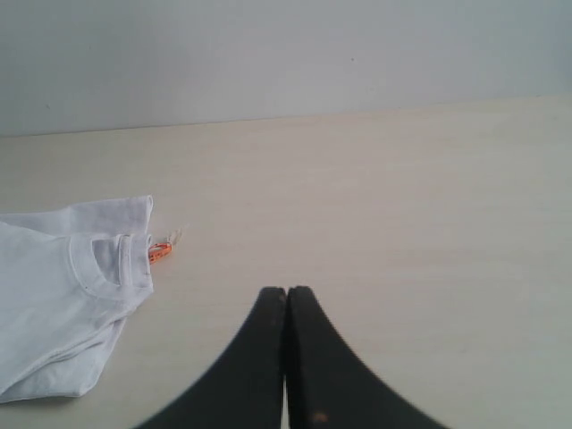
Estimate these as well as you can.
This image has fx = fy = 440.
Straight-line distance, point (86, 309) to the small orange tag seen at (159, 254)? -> 8 centimeters.
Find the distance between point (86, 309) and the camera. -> 36 centimeters.
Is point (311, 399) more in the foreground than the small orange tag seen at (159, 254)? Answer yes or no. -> Yes.
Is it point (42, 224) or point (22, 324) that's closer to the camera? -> Point (22, 324).
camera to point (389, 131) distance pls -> 60 centimeters.
